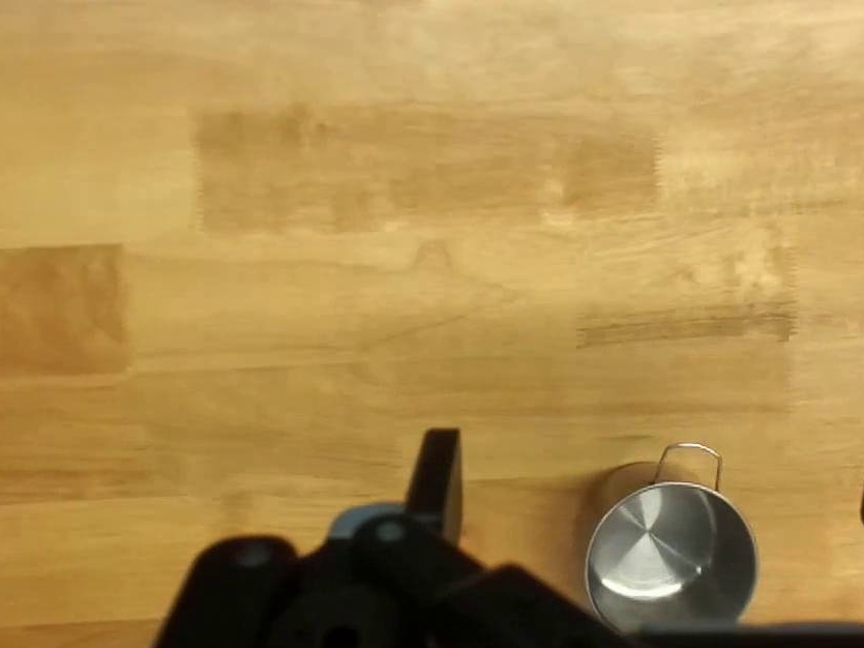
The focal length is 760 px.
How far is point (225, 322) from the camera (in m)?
0.45
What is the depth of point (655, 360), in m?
0.46
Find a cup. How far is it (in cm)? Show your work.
Pixel: (663, 553)
Edges: (584, 560), (756, 550)
Apparent size = √((756 - 584)² + (560 - 550)²) = 172 px
Actual size ≈ 10.1 cm
Distance from the camera = focal length × actual size / apparent size = 760 × 10.1 / 172 = 44.6 cm
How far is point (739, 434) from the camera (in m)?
0.47
